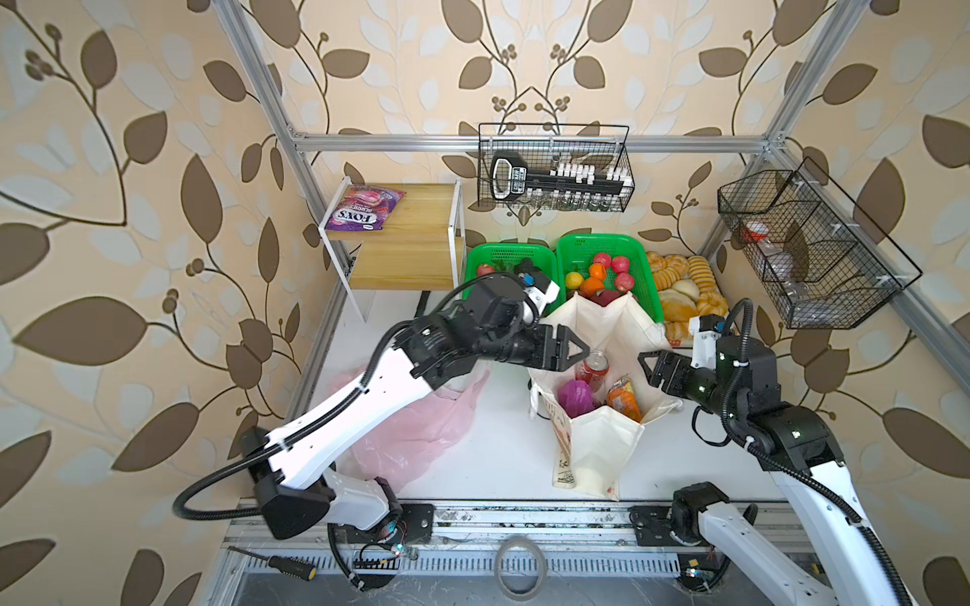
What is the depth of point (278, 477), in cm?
38.6
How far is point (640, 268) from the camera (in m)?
1.10
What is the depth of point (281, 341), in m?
0.93
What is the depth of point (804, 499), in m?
0.42
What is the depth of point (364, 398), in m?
0.42
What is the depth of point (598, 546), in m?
0.74
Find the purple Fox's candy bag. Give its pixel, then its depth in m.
(362, 207), 0.851 m
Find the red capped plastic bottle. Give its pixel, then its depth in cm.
(756, 231), 81.8 cm
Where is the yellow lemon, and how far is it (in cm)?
(574, 280), 112.5 cm
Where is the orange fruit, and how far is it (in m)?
(597, 270), 1.138 m
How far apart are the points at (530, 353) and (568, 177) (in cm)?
47.6
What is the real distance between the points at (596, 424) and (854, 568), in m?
0.34
